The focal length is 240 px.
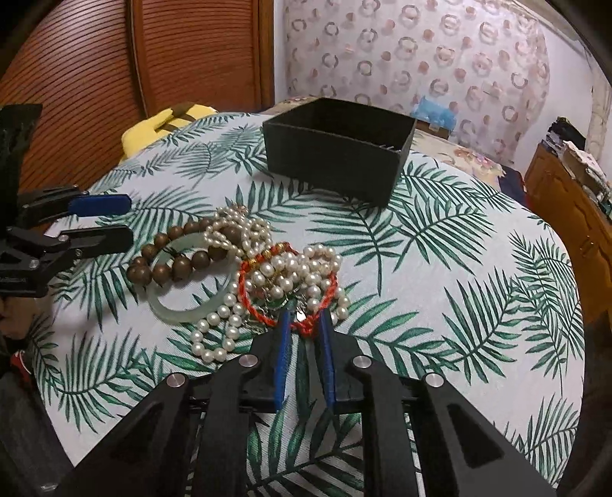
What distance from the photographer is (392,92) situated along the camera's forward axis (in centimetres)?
150.8

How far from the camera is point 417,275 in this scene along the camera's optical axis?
0.504 feet

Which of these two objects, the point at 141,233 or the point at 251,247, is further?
the point at 141,233

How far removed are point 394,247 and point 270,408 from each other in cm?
14.3

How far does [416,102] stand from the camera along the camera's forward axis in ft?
4.83

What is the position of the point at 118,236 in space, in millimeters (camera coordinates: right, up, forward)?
(-116, 14, 112)

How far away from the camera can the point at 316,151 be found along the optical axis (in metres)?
0.19

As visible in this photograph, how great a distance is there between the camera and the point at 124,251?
0.12 m

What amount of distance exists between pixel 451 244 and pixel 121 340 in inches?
10.44

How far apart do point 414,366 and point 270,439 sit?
88 mm

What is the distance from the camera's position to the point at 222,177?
232 millimetres

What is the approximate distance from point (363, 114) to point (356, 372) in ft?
0.93

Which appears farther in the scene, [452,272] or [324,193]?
[324,193]

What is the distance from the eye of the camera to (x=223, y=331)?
0.424ft

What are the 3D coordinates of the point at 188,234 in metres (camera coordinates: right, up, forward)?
(-0.092, 0.019, 0.169)

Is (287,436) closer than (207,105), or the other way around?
(287,436)

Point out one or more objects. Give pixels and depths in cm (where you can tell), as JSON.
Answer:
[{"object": "pearl necklace", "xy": [290, 275]}, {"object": "brown wooden-bead bracelet", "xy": [179, 268]}, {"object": "yellow plush toy", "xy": [153, 126], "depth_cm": 50.0}, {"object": "red cord bracelet", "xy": [245, 302]}, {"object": "pale jade bangle", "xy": [183, 314]}, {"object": "open black box", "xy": [333, 168], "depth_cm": 19.1}]

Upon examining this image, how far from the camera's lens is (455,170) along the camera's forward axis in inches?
9.70
